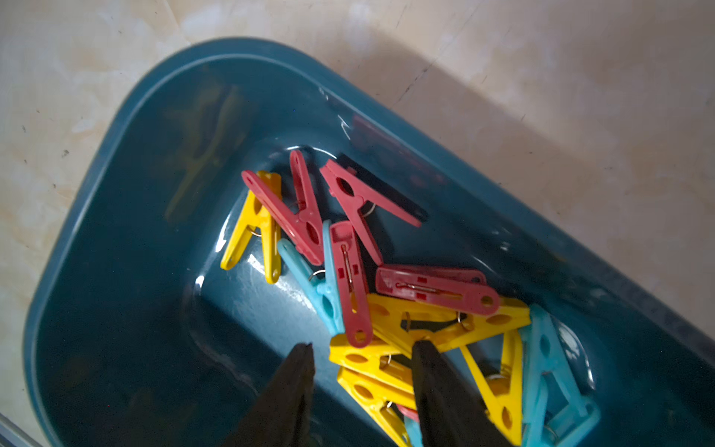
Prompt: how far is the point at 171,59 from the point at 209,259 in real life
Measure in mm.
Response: In the real scene, the point at 209,259 and the point at 171,59 are separated by 102 mm, point to point.

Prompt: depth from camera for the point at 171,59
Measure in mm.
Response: The estimated depth of the point at 171,59 from the camera is 79 mm.

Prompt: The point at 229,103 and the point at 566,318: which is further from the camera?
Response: Of the pair the point at 229,103 and the point at 566,318, the one farther out is the point at 566,318.

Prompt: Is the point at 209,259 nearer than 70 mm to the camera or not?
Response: no

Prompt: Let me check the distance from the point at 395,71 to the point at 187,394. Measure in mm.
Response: The point at 395,71 and the point at 187,394 sit about 191 mm from each other.

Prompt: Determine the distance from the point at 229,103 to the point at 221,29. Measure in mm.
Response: The direct distance between the point at 229,103 and the point at 221,29 works out to 77 mm.

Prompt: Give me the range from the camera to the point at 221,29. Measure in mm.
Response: From the lens, the point at 221,29 is about 142 mm away.

